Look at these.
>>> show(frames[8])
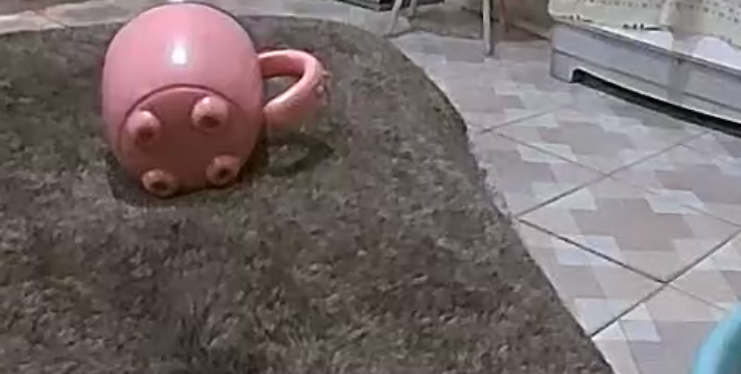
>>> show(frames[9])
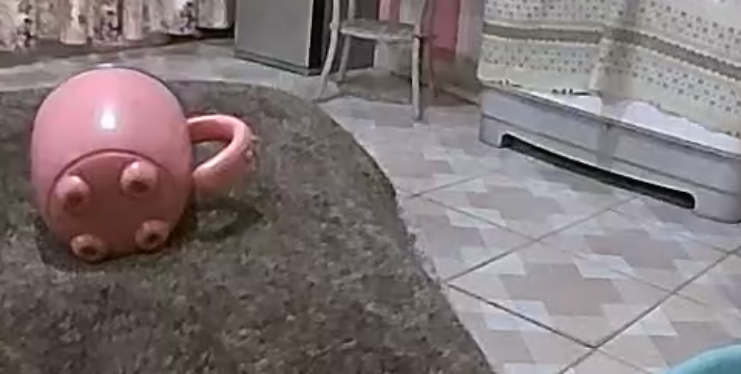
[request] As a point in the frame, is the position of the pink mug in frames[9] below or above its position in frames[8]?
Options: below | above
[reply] below
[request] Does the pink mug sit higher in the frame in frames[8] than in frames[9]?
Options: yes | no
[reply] yes
